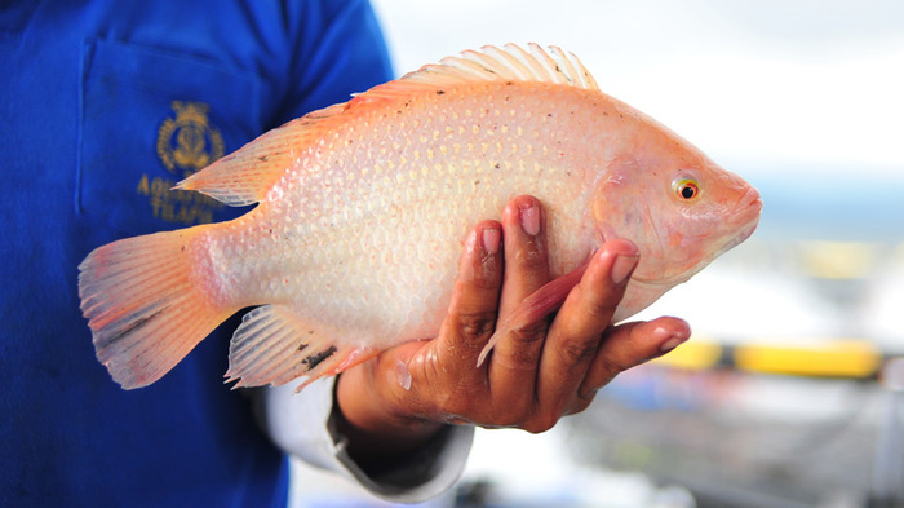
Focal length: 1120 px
> How far from the camera would you say the white sleeve cuff seen at x=331, y=453 is? Tell me briefly.
Depth: 508 millimetres.
